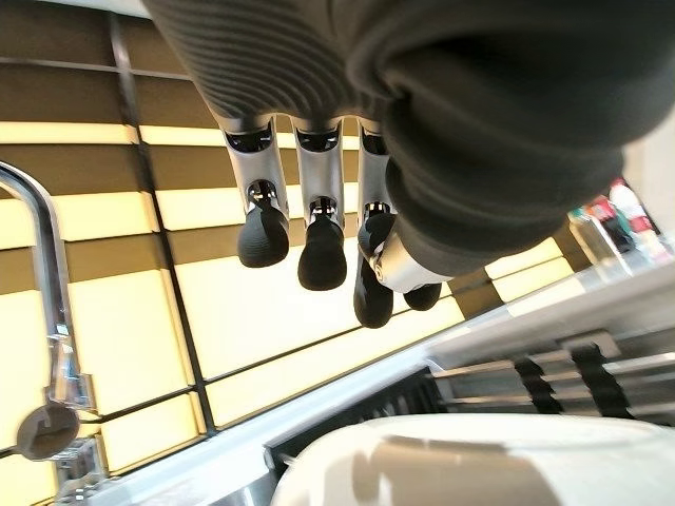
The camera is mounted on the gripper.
- From this vantage point, how far off is the spot at (402, 111)?
[1] 3.5 centimetres [2] 6.0 centimetres
- 2
- The spot at (449, 274) or the spot at (463, 231), farther from camera?
[1] the spot at (463, 231) [2] the spot at (449, 274)
- 2
- whats closer to the camera the spot at (304, 172) or the spot at (584, 485)
[1] the spot at (304, 172) [2] the spot at (584, 485)
- 2
- What is the depth value of the spot at (651, 433)?
[1] 19.5 centimetres [2] 12.5 centimetres
- 2
- If you measured straight from the spot at (232, 128) to the spot at (651, 433) with a ruler, what would you get?
[1] 28.4 centimetres [2] 19.1 centimetres [3] 12.9 centimetres
- 2
